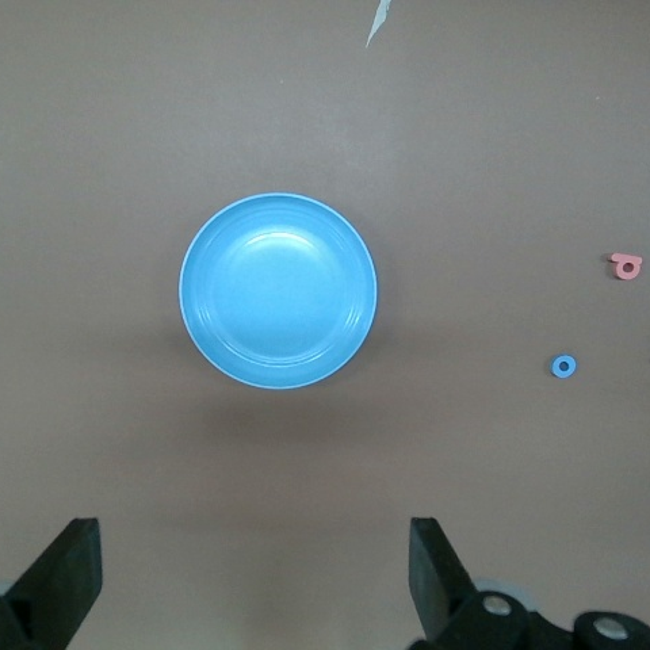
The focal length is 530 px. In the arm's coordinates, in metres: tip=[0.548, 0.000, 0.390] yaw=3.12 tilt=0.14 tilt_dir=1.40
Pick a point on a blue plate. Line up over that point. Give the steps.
Blue plate: at (278, 276)
Going straight down, the gripper lands at: (287, 306)
Gap right in the image ~ -0.009 m
Gap up in the image ~ 0.031 m
Image right, in the arm's axes = (cos(yaw), sin(yaw)) = (cos(3.12), sin(3.12)) = (-1.000, 0.022)
Image up, in the arm's axes = (-sin(yaw), cos(yaw)) = (-0.022, -1.000)
Move = gap right * image right + gap up * image up = -0.009 * (-1.000, 0.022) + 0.031 * (-0.022, -1.000) = (0.008, -0.031) m
New position = tip + move = (0.548, 0.000) + (0.008, -0.031) = (0.556, -0.031) m
Length of the move = sqrt(0.008**2 + (-0.031)**2) = 0.032 m
Lined up before moving (within 0.02 m)? 0.032 >= 0.02, so no
